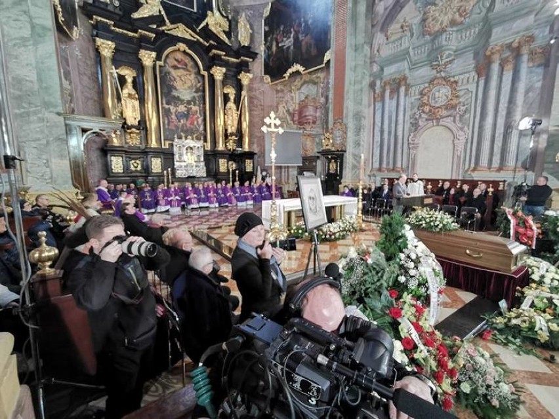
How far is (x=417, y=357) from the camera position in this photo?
1.80 metres

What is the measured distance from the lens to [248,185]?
1466cm

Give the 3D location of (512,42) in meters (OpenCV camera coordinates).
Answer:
(7.75, -5.56, 8.44)

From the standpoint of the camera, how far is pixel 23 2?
221 inches

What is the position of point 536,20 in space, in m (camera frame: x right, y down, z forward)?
(8.03, -5.91, 7.94)

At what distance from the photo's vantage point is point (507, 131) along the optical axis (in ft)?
28.7

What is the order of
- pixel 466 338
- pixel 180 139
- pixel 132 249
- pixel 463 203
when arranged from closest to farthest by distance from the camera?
pixel 132 249
pixel 466 338
pixel 463 203
pixel 180 139

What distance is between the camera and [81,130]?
8.69m

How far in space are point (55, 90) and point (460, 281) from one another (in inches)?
374

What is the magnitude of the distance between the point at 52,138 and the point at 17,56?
1.76 m

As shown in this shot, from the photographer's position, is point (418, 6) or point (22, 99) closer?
point (22, 99)

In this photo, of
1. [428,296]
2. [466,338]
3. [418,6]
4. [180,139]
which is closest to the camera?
[428,296]

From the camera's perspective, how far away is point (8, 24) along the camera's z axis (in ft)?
18.1

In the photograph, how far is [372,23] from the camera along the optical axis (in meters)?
11.9

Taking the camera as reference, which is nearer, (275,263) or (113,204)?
(275,263)

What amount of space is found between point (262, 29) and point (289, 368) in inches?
808

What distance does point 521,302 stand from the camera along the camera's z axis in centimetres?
333

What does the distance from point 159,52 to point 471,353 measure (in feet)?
57.9

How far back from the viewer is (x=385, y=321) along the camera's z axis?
190 cm

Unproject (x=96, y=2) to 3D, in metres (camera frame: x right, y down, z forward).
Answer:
(-8.81, -9.96, 12.20)

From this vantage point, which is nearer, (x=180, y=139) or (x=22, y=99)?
(x=22, y=99)

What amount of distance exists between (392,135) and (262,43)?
1136 centimetres

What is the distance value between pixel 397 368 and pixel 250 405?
598 millimetres
